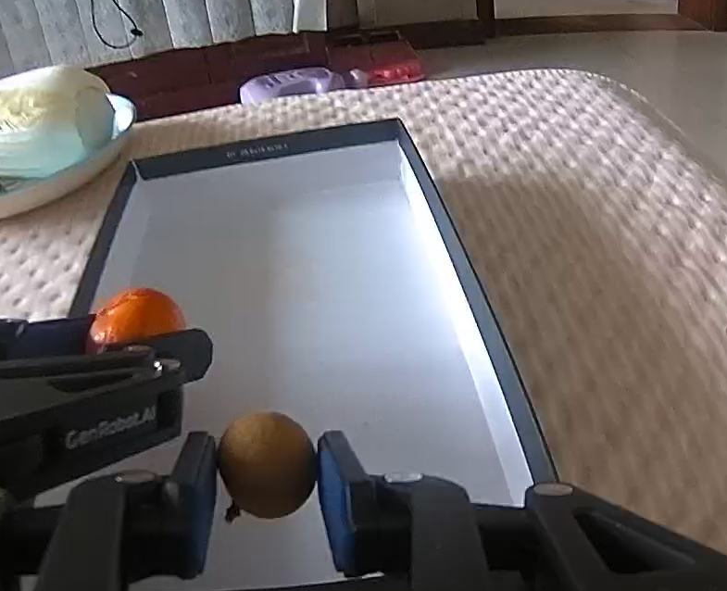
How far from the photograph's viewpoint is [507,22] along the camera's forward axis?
7.311 ft

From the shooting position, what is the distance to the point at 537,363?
294 millimetres

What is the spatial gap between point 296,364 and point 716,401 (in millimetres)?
186

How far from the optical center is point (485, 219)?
394 mm

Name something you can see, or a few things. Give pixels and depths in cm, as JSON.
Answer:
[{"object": "smaller brown round fruit", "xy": [266, 460], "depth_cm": 13.3}]

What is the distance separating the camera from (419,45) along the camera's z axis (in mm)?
2111

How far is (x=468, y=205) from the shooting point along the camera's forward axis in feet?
1.343

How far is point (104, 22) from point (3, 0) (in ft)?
0.978

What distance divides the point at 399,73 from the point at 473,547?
1872 millimetres

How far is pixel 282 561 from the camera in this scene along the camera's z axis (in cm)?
22.4

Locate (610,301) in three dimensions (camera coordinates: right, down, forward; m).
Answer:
(0.121, 0.003, 0.322)

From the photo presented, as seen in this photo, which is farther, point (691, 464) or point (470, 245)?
point (470, 245)

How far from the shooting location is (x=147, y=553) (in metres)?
0.088

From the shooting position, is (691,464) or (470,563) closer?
(470,563)

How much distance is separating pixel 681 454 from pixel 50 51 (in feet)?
6.036

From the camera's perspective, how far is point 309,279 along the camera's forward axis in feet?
1.171

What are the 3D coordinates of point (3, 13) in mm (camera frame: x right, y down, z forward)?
(-945, -766, 1552)

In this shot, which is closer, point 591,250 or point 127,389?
point 127,389
